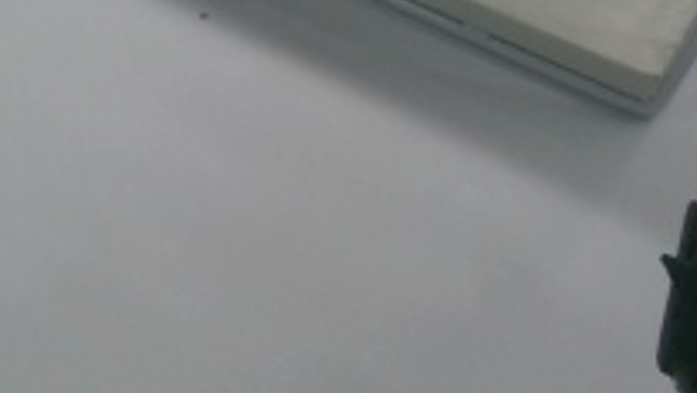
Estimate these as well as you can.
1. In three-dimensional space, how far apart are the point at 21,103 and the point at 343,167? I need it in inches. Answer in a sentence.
The distance separating the point at 21,103 and the point at 343,167 is roughly 4.0 inches.
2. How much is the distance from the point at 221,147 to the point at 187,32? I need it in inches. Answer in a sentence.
The direct distance between the point at 221,147 and the point at 187,32 works out to 2.1 inches.
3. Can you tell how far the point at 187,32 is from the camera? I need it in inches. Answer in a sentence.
The camera's distance to the point at 187,32 comes out to 9.5 inches.
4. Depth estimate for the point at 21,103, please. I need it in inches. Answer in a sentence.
The photo places the point at 21,103 at a depth of 8.5 inches.
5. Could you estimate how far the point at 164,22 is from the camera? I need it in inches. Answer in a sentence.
The depth at the point at 164,22 is 9.6 inches.
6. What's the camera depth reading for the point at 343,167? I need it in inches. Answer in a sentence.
The point at 343,167 is at a depth of 8.4 inches.
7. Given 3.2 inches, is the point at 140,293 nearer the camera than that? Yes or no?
no
